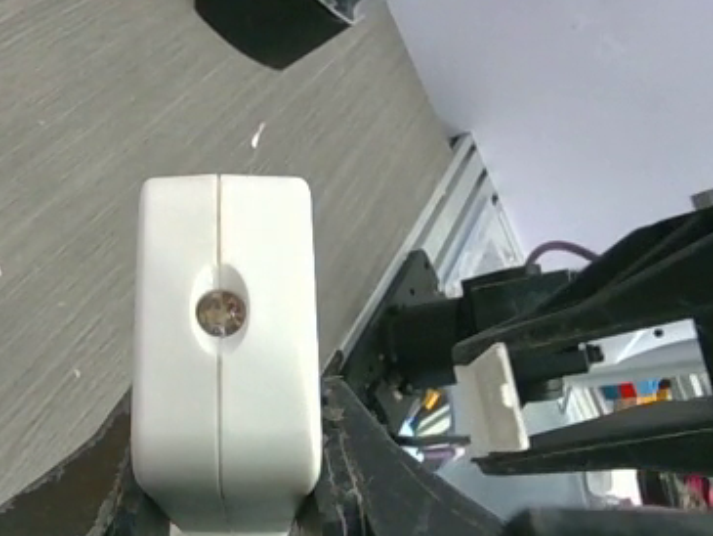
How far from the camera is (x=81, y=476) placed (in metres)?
0.091

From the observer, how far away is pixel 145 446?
8.8 centimetres

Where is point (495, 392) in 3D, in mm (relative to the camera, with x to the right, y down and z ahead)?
(36, 33, 232)

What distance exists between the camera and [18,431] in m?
0.354

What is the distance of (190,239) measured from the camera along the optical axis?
0.093 metres

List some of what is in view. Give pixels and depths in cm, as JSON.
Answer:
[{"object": "remote control", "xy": [223, 325], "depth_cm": 9.2}]

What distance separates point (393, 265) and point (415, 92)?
0.192 m

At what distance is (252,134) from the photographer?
554 millimetres

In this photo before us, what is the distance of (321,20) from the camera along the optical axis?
21.46 inches

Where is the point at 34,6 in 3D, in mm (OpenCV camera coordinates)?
(-163, -132, 410)

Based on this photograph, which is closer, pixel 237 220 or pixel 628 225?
pixel 237 220

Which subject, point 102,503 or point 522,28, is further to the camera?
point 522,28

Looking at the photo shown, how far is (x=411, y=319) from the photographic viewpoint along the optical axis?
62.5cm

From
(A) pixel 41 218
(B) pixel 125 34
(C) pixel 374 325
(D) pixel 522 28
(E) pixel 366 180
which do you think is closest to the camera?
(A) pixel 41 218

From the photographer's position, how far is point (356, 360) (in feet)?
1.941

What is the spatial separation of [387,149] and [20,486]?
0.451m

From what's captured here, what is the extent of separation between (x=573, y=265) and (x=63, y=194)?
0.622m

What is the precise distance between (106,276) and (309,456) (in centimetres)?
34.9
